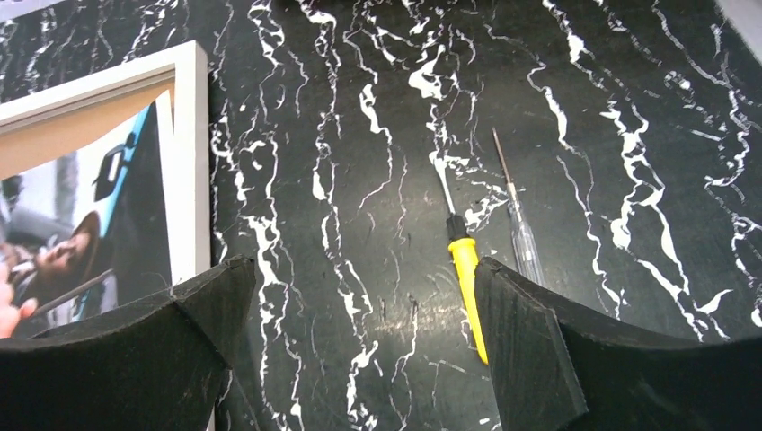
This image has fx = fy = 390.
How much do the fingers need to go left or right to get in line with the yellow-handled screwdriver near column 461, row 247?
right: 6.3 cm

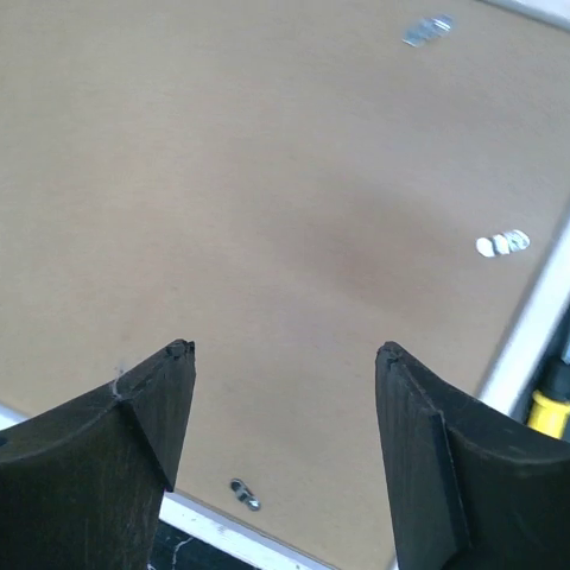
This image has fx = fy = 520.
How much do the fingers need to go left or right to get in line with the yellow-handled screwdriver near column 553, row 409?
right: 13.4 cm

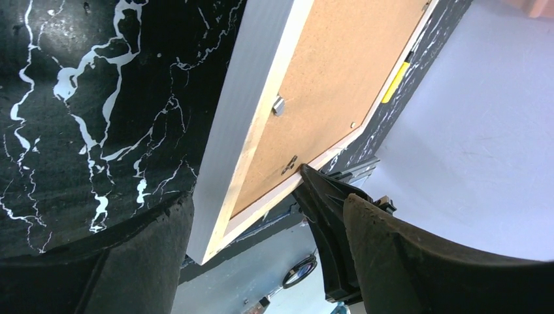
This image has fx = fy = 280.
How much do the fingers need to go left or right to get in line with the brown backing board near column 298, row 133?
right: 2.5 cm

